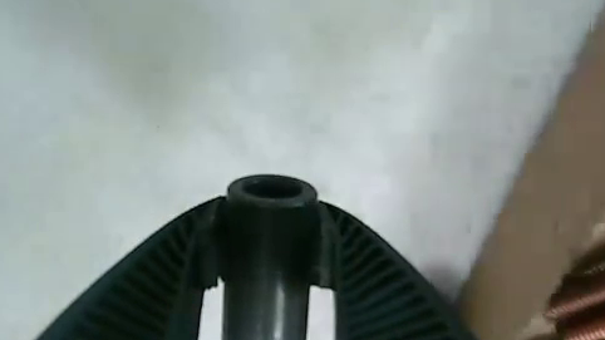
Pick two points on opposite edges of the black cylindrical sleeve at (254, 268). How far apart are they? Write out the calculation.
True size ≈ 1.9 cm
Edge pixels: (222, 266), (309, 272)
Apparent size = sqrt((309 - 222)^2 + (272 - 266)^2) = 87 px
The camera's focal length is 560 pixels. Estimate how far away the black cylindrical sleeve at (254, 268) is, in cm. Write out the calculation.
Distance from the camera = focal length * true size / apparent size = 560 * 1.9 / 87 = 12.2 cm
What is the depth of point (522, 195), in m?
0.162
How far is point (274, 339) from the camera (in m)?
0.122
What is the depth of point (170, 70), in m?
0.151
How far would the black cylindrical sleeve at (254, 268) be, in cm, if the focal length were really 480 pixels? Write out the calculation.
Distance from the camera = focal length * true size / apparent size = 480 * 1.9 / 87 = 10.5 cm
